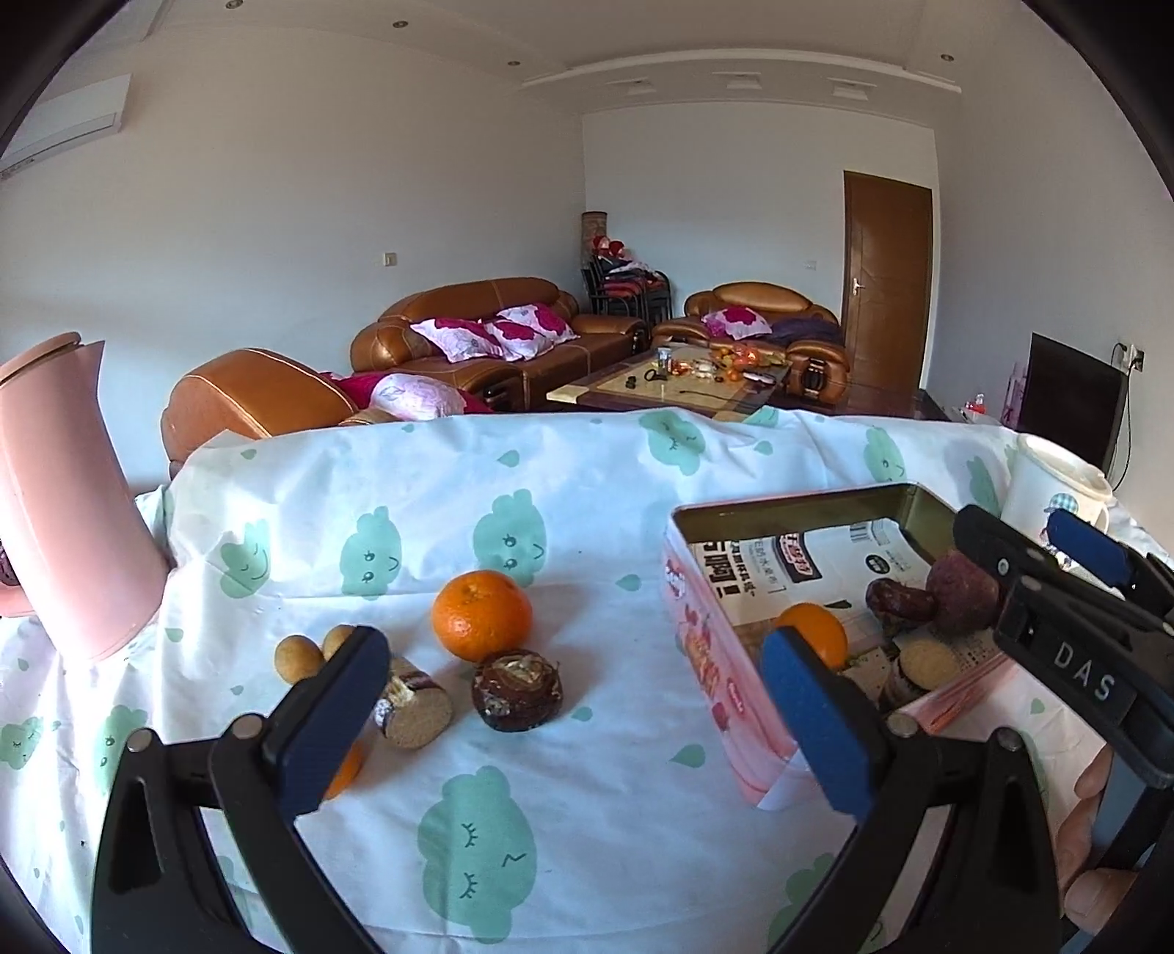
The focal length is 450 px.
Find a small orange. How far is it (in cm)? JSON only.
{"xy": [483, 614], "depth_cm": 19.2}
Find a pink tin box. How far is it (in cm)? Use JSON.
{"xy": [727, 564], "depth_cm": 24.7}
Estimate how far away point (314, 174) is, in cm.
168.0
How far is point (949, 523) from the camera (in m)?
0.219
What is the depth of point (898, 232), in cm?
273.0
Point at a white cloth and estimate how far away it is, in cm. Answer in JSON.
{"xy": [650, 853], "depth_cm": 12.0}
